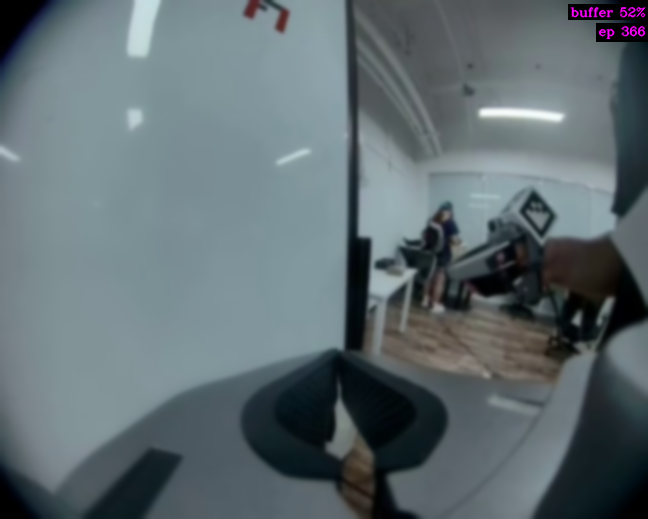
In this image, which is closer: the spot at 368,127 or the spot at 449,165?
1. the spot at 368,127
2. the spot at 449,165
1. the spot at 368,127
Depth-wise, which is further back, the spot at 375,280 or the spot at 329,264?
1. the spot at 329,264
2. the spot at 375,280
2. the spot at 375,280
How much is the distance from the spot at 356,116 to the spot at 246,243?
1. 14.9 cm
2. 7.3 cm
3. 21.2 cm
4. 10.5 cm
3. 21.2 cm
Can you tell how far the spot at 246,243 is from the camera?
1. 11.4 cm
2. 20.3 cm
1. 11.4 cm
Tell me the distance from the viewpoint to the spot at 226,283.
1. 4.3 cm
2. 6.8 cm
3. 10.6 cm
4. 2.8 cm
3. 10.6 cm
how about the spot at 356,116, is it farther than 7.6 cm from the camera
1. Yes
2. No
1. Yes
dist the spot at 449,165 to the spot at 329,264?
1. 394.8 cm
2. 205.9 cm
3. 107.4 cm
1. 394.8 cm
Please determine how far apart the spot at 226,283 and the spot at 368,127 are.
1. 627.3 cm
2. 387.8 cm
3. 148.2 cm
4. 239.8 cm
4. 239.8 cm
